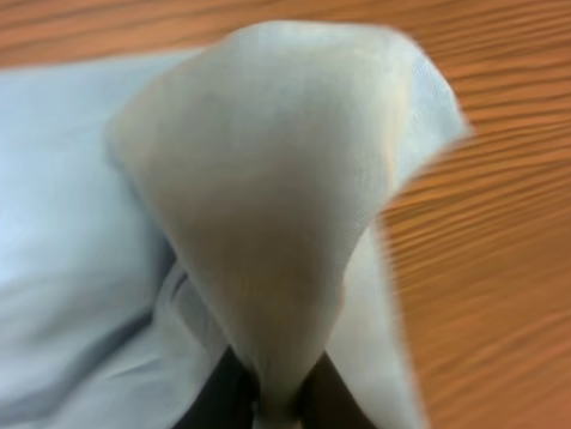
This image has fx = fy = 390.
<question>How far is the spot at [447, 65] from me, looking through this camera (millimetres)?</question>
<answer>221</answer>
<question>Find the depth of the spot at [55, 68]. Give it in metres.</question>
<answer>0.161</answer>
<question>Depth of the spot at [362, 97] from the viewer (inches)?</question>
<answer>7.9</answer>
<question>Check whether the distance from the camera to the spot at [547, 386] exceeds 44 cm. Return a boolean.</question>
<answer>False</answer>
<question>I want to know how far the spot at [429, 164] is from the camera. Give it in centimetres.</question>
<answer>21.9</answer>
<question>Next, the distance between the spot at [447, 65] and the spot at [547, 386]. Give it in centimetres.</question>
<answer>21.0</answer>
